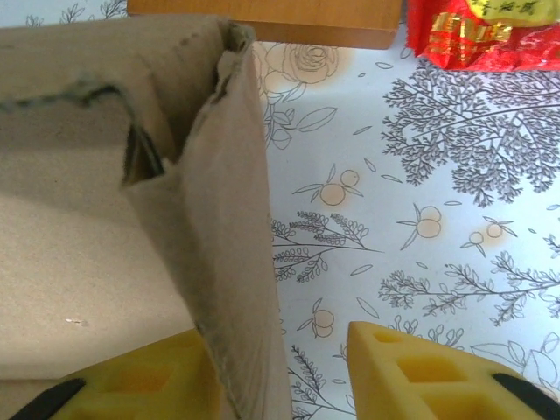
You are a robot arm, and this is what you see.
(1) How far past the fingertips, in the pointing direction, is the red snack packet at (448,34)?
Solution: 93 millimetres.
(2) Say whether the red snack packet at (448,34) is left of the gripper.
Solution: No.
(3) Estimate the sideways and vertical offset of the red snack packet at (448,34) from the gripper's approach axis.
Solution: 71 millimetres right / 78 millimetres up.
